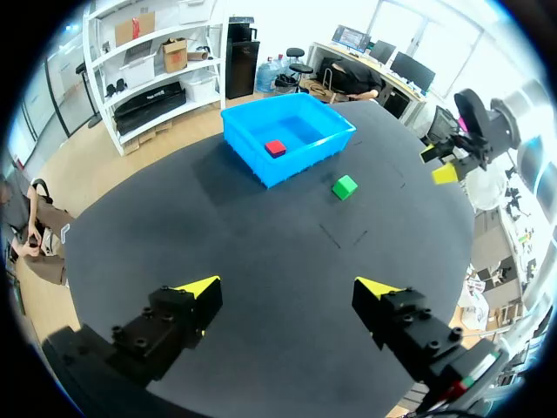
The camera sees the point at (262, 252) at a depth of 253 mm.
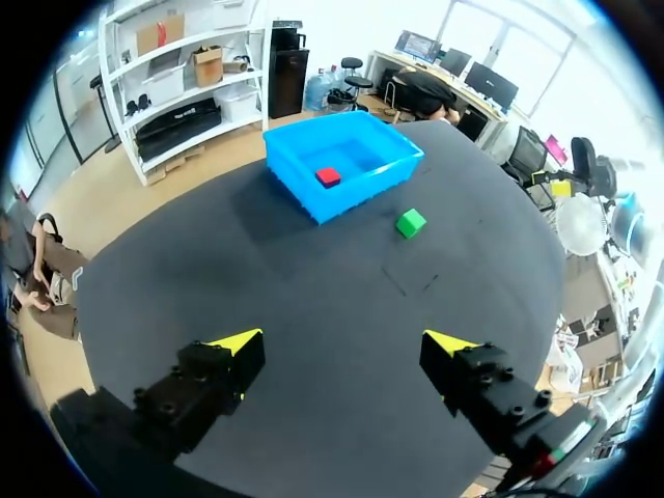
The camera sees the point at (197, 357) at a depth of 63 mm.
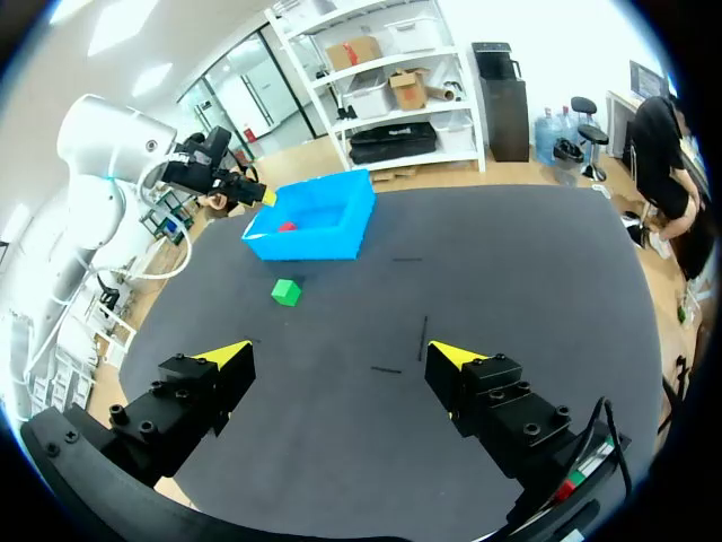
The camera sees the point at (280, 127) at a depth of 3512 mm.
